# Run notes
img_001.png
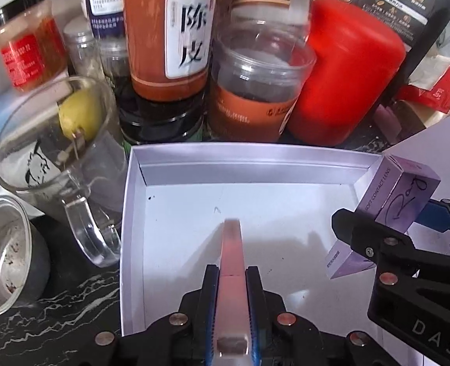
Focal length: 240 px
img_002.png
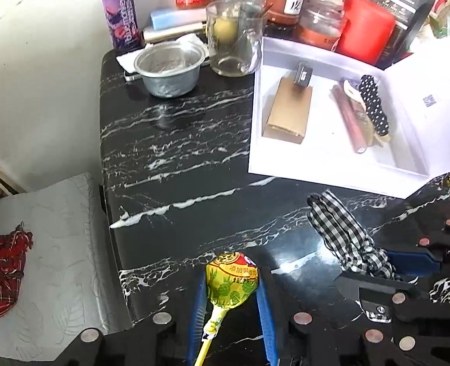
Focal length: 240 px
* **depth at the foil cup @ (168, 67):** 34 centimeters
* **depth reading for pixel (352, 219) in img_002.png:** 13 centimeters
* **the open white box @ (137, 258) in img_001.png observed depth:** 16 centimeters
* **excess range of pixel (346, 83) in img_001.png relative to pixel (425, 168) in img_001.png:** 8 centimeters
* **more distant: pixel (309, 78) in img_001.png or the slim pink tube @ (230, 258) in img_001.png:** Pixel (309, 78) in img_001.png
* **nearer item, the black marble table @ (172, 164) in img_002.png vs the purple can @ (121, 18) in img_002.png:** The black marble table
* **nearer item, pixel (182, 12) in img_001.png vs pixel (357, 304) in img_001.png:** Pixel (182, 12) in img_001.png
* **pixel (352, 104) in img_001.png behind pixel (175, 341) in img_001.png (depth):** 13 centimeters
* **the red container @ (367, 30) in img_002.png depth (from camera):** 30 centimeters
